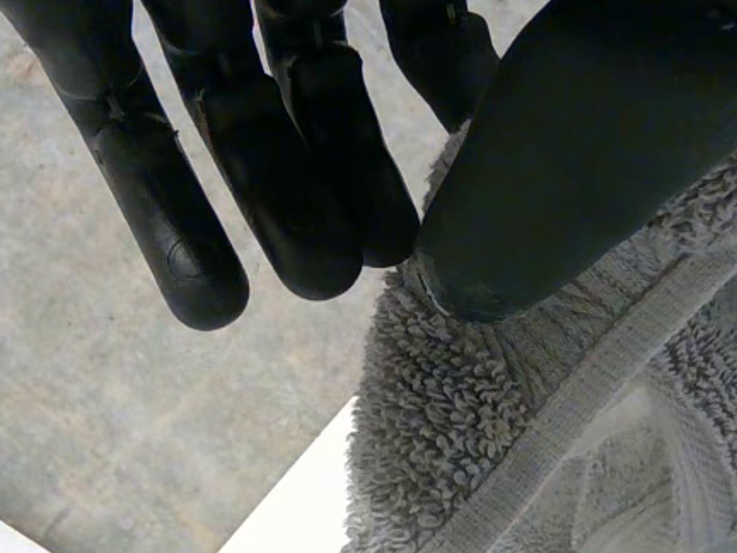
<question>Give me the depth of the spot at pixel 52,379. No need to be exact.</question>
<answer>60 cm</answer>
<question>Estimate depth: the spot at pixel 405,127. No need to be exact.</question>
<answer>65 cm</answer>
<question>What distance is the spot at pixel 393,72 from the camera at? No need to be exact.</question>
<answer>64 cm</answer>
<question>Say whether the spot at pixel 26,197 is located less than 97 cm from the camera that shot this.</question>
<answer>Yes</answer>
<question>So is the spot at pixel 24,234 further from the camera than 40 cm, would you say?</question>
<answer>Yes</answer>
